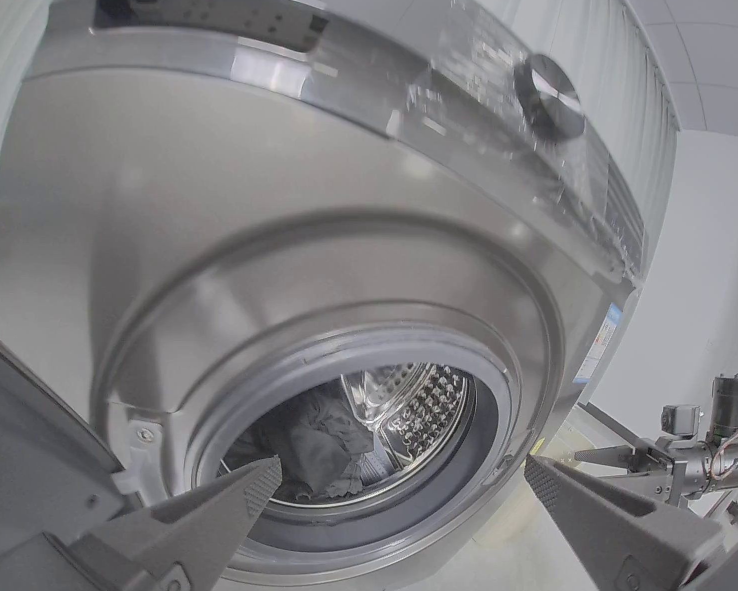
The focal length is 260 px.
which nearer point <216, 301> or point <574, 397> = point <216, 301>
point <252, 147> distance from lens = 3.8 inches
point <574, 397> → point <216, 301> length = 16.1 inches
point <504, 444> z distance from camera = 9.7 inches
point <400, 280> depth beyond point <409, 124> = 1.5 inches
